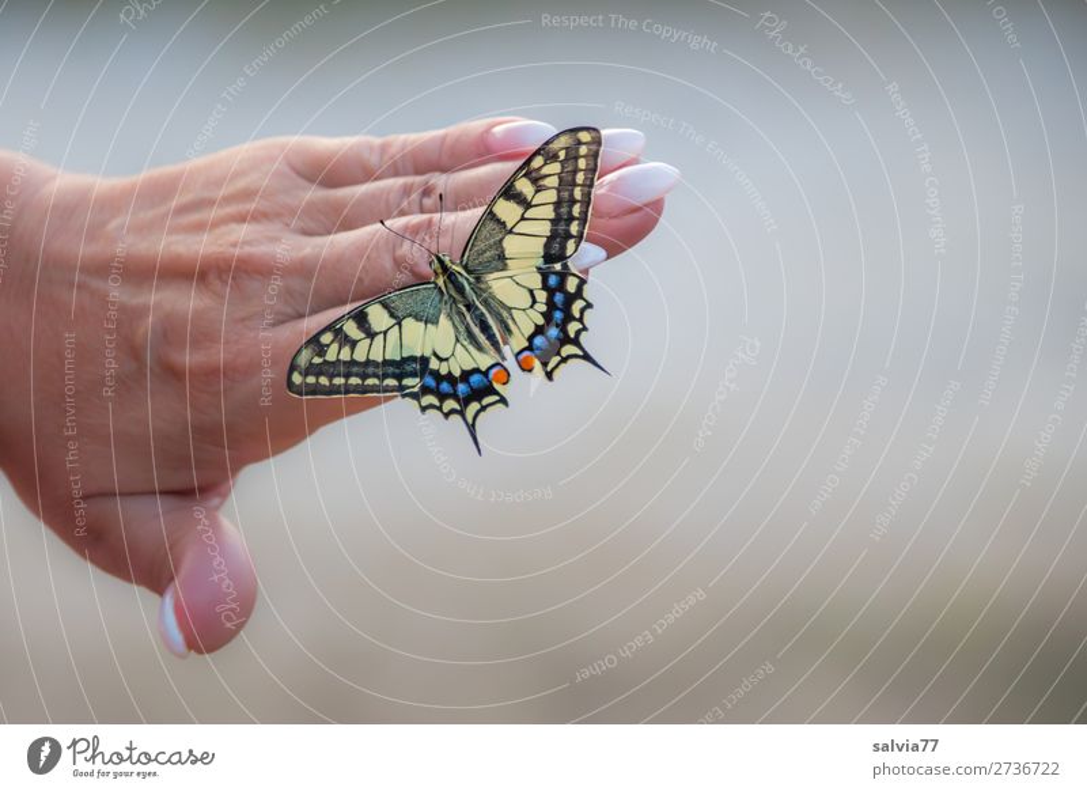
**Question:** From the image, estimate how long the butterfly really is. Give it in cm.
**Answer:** 7.8

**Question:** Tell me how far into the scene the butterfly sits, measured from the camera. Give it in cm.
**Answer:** 32.4

